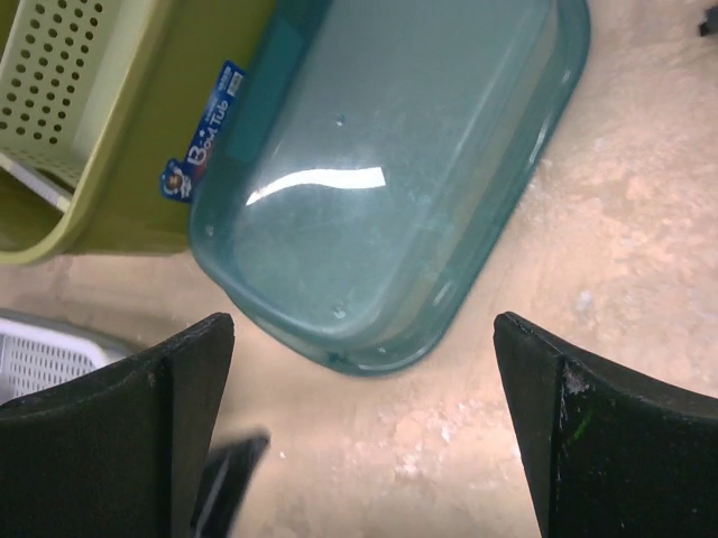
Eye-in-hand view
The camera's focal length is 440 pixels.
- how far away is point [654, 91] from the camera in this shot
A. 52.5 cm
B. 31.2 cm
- B. 31.2 cm
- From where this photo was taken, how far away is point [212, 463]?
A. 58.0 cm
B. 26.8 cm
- B. 26.8 cm
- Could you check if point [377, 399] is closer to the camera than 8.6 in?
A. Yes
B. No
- B. No
